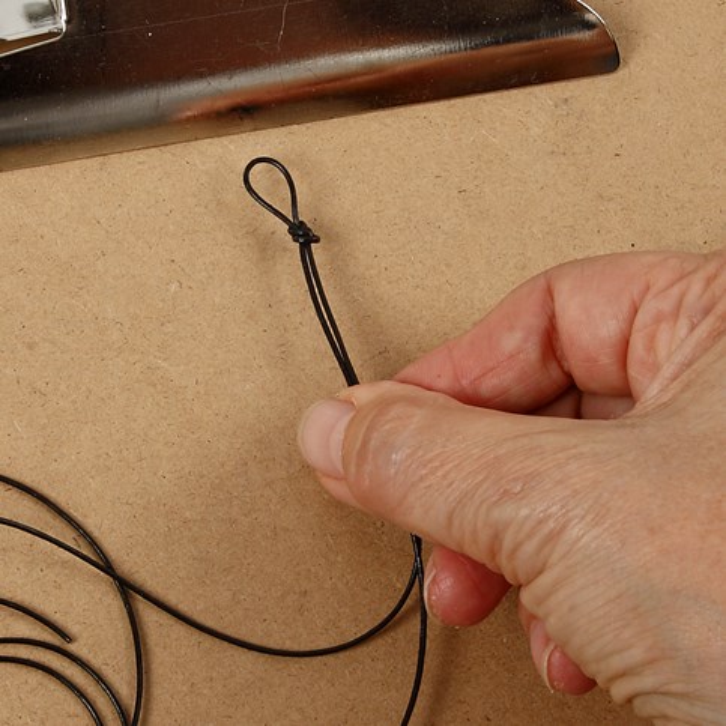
Operator: Need depth of the knotted loop located at (293, 218) from the camera. Give it in inches. A rough figure will do. Number only.
Robot: 13
